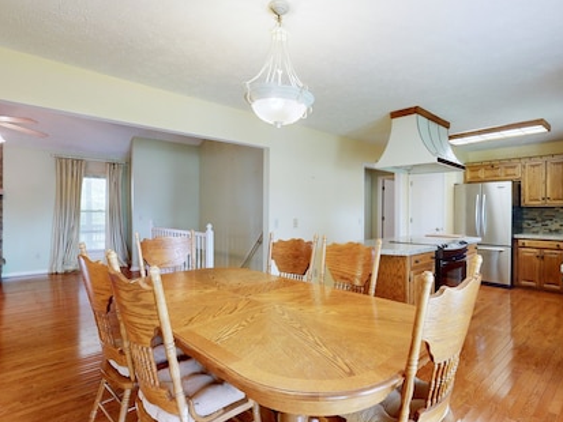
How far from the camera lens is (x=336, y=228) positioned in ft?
15.5

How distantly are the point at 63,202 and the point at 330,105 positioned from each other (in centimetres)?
584

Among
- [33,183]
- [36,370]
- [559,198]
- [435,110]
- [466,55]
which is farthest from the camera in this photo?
[33,183]

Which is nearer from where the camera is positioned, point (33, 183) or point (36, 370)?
point (36, 370)

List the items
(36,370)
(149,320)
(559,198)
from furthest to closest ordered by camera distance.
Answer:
(559,198), (36,370), (149,320)

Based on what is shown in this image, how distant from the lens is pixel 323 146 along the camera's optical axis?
4.52m

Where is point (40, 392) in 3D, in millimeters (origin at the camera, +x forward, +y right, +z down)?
(2319, -1571, 1198)

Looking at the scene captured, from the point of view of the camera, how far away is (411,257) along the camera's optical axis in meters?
2.96

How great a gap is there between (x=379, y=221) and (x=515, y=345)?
4.60m

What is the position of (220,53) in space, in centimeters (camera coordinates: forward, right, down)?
(236, -41, -109)

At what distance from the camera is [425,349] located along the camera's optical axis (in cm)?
97

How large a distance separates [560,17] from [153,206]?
617 centimetres

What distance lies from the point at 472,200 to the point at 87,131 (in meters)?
6.18

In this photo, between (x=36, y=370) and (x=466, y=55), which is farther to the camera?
(x=36, y=370)

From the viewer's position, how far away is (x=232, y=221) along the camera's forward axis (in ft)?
18.3

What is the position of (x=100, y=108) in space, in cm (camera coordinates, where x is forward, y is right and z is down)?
(279, -143, -82)

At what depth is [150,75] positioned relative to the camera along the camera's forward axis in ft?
9.13

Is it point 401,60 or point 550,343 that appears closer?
point 401,60

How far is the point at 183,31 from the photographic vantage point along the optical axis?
2.09 metres

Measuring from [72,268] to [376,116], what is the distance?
637 centimetres

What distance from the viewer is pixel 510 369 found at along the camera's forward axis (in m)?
2.40

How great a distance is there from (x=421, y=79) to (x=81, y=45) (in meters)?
2.49

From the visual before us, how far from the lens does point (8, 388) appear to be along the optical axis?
2.39 metres
